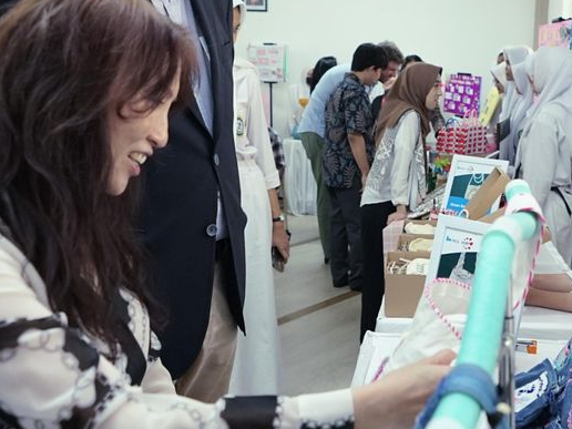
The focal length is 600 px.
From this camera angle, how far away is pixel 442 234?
1.38m

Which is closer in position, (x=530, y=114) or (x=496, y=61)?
(x=530, y=114)

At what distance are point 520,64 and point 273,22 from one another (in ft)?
16.1

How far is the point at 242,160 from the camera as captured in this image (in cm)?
251

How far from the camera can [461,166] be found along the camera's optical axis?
1.89 m

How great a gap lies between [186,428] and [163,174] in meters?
0.64

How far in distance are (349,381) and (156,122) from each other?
2329mm

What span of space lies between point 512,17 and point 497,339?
7873 mm

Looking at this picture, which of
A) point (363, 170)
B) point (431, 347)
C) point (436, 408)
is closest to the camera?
point (436, 408)

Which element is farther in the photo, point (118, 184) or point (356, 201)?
point (356, 201)

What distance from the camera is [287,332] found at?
3.65 metres

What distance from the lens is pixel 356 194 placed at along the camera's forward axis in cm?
394

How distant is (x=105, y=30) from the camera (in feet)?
2.38

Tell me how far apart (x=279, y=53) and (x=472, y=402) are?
7917 mm

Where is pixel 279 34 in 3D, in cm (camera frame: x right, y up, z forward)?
(-5, 242, 818)

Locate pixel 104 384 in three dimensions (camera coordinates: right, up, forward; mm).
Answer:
(-166, -164, 693)

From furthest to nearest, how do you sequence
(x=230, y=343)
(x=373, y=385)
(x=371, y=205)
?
(x=371, y=205), (x=230, y=343), (x=373, y=385)

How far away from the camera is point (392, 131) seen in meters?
3.05

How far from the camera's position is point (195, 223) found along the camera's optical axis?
1295 mm

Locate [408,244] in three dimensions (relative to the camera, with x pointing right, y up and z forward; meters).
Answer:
(0.42, -0.10, 2.04)

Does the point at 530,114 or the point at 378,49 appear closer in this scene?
the point at 530,114

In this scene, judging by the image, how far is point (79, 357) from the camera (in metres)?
0.68

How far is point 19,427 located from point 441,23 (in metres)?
7.75
